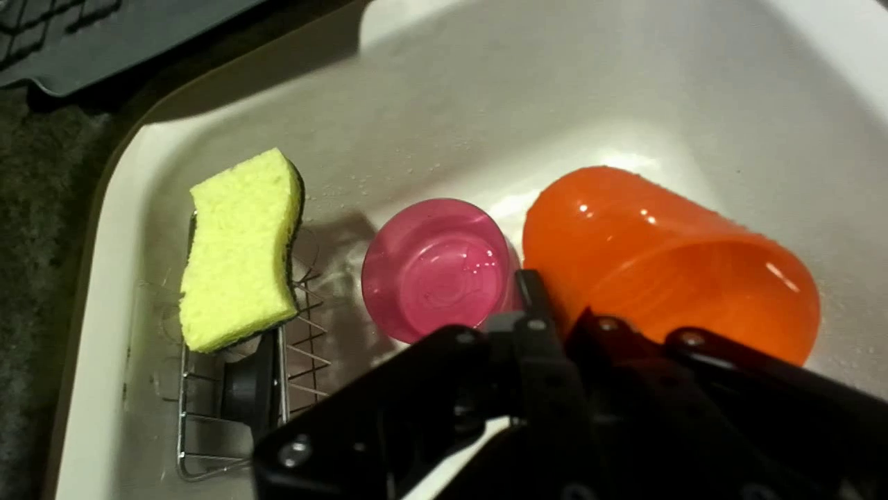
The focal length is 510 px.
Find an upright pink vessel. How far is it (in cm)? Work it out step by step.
Pixel: (438, 271)
Opposite edges: (362, 287), (511, 246)
Size in the image = √((511 − 362)² + (287 − 246)²) = 155 px
Real size ≈ 12.3 cm
Depth = focal length × real size / size in the image = 510 × 12.3 / 155 = 40.5 cm
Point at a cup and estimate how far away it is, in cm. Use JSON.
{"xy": [618, 235], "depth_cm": 14.7}
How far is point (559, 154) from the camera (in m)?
0.44
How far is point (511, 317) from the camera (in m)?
0.14
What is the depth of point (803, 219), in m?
0.28
